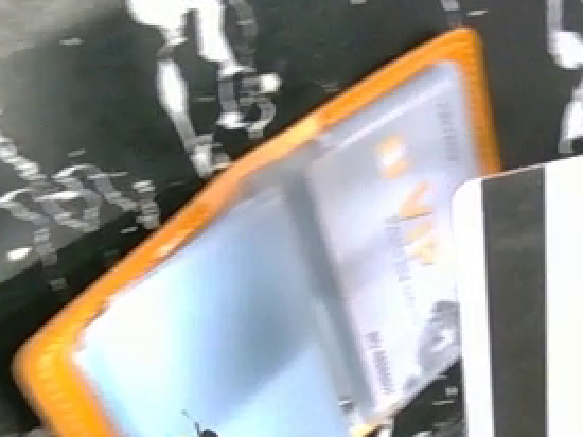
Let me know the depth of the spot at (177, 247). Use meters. about 0.220 m
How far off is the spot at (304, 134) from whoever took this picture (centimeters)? about 23.9 cm
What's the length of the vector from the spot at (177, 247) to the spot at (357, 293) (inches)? about 2.3 in
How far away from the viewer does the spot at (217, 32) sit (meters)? about 0.222 m
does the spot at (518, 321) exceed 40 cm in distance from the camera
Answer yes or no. no
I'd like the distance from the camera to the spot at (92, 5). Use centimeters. about 20.2 cm
